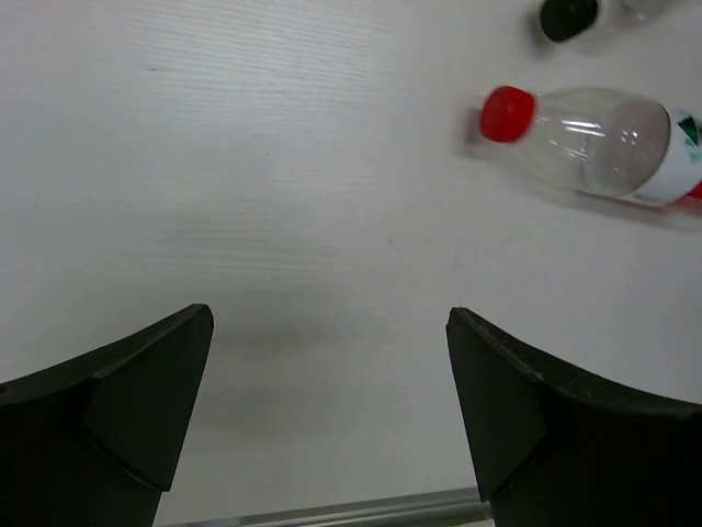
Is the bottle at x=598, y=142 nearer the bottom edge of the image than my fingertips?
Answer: No
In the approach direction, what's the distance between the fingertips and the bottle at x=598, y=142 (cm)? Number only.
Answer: 18.2
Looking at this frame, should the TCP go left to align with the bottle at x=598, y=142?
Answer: No
